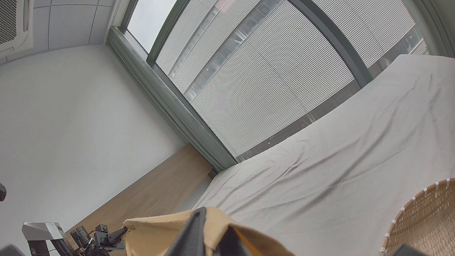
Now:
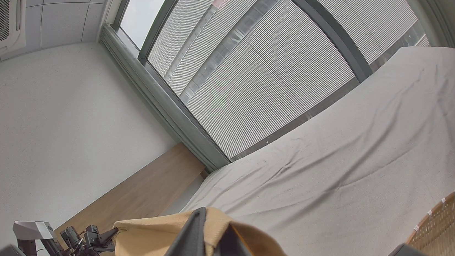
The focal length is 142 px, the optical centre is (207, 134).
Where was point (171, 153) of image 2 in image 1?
[180, 154]
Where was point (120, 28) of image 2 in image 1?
[127, 31]
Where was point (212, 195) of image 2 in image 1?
[222, 194]
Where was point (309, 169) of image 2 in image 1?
[315, 167]
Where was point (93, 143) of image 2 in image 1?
[105, 144]
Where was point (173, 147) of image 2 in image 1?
[181, 148]
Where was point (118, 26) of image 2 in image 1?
[125, 28]
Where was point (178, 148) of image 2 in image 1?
[187, 149]
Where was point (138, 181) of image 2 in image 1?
[150, 181]
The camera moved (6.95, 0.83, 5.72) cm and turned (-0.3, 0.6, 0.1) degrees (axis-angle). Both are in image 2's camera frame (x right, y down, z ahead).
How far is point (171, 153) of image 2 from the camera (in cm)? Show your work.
Same point in image 1: (180, 154)
Lens distortion: small
With the camera's turn undone = (180, 154) rotated by (0.3, -0.6, -0.1) degrees = (179, 153)
Disparity in x = 179 − 171 = 8 px, too small to triangulate
Depth ≈ 139.8 cm
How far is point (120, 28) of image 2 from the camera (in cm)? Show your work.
Same point in image 1: (127, 31)
Lens distortion: too large to triangulate
Depth ≈ 159.1 cm
